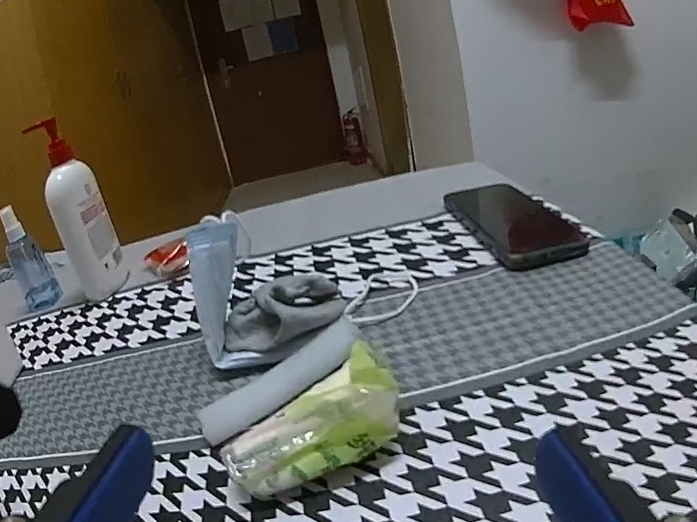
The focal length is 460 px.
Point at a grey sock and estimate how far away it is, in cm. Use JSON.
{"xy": [287, 312], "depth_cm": 26.2}
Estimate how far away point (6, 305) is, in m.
0.511
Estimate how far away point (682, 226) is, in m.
1.283
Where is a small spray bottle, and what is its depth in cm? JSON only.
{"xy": [28, 267], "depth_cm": 44.6}
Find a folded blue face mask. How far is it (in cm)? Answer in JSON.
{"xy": [212, 282], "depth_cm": 28.1}
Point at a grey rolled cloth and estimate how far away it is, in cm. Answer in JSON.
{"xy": [279, 383], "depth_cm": 25.2}
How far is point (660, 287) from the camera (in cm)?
26.6
